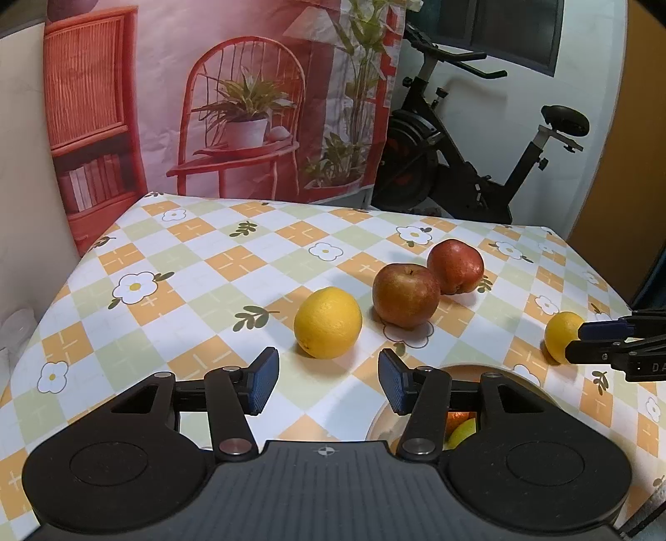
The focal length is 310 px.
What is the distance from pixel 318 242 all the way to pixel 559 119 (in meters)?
1.05

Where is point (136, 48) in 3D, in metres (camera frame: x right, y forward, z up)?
(-0.410, 0.430, 0.500)

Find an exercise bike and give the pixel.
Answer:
(486,196)

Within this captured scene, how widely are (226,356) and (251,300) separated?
2.93 inches

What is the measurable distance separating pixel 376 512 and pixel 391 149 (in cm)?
150.4

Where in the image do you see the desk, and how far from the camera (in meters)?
[200,266], 0.346 meters

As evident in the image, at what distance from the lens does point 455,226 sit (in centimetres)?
52.2

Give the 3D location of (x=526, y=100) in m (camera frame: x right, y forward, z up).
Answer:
(0.931, 1.048, 0.847)

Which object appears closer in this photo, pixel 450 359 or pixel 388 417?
pixel 388 417

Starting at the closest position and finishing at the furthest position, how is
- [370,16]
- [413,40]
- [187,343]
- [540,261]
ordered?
1. [187,343]
2. [540,261]
3. [370,16]
4. [413,40]

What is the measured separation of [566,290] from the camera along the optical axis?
39.7 cm

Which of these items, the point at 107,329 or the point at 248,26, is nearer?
the point at 107,329

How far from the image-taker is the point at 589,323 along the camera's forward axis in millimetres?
213

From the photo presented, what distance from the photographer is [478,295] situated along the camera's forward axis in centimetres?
36.4

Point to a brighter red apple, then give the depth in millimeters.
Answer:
[456,266], 327 millimeters

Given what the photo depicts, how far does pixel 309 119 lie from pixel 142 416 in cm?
104.4

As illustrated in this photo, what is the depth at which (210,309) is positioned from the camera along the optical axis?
296 millimetres

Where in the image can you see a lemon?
[328, 323]

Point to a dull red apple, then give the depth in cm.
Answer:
(406,295), 27.3 cm

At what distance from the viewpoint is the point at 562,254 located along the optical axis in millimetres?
506

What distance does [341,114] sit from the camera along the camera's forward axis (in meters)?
1.03

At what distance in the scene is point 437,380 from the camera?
9.8 centimetres
